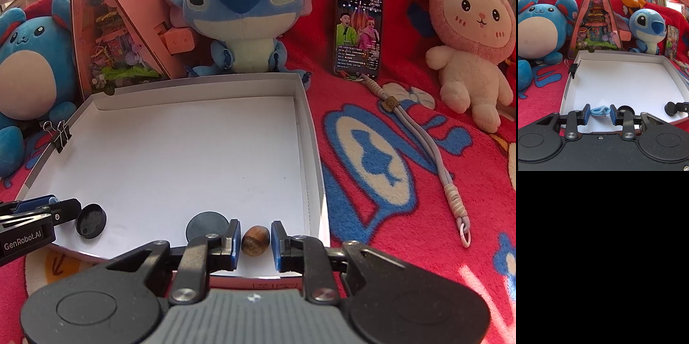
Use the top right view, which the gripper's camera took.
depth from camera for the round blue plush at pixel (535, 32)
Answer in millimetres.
Around 174 millimeters
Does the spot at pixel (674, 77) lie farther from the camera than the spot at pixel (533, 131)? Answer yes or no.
Yes
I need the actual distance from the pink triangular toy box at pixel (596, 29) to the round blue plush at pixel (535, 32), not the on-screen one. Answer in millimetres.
Around 170 millimeters
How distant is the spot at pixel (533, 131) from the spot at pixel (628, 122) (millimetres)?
Around 78 millimeters
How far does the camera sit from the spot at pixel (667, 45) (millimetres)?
Around 348 millimeters
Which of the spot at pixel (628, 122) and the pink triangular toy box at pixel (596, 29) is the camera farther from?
The pink triangular toy box at pixel (596, 29)
